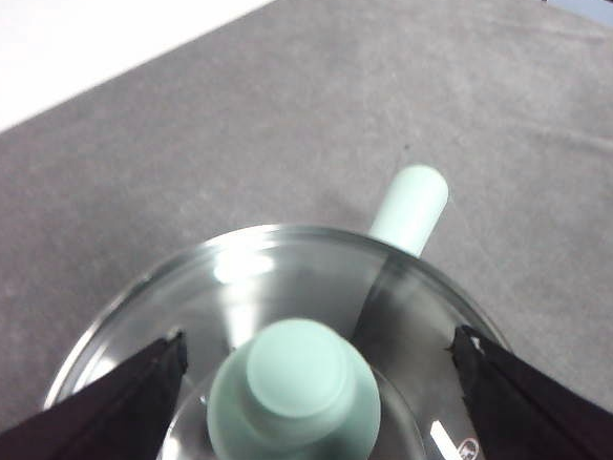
| distance from camera to the surface at (263,2) | 24 in |
| the surface at (173,92) distance from viewpoint | 19 in |
| the surface at (271,153) camera distance | 17 in |
| the surface at (257,444) z distance from camera | 5 in |
| Distance (the surface at (486,257), the surface at (532,436)) | 12 in |
| farther from lens, the surface at (486,257) or the surface at (341,5) | the surface at (341,5) |
| sensor-to-surface at (532,436) distance | 3 in |
| direct distance the surface at (271,153)–the surface at (257,444) | 13 in |
